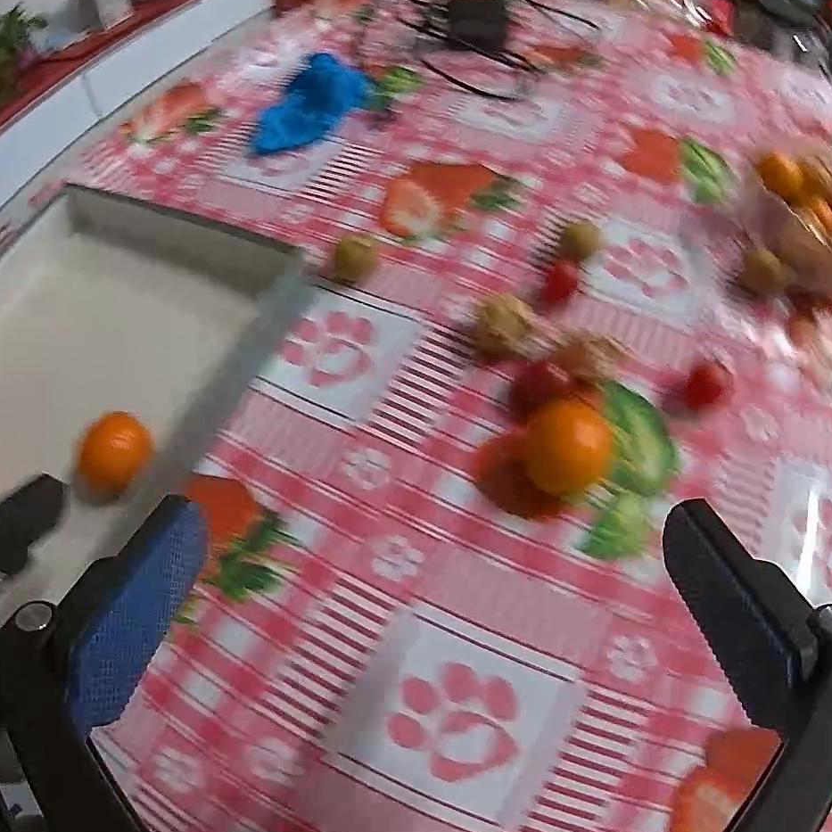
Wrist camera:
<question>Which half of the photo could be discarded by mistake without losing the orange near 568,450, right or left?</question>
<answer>Left.</answer>
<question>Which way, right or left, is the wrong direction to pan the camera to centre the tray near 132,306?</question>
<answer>Right.</answer>
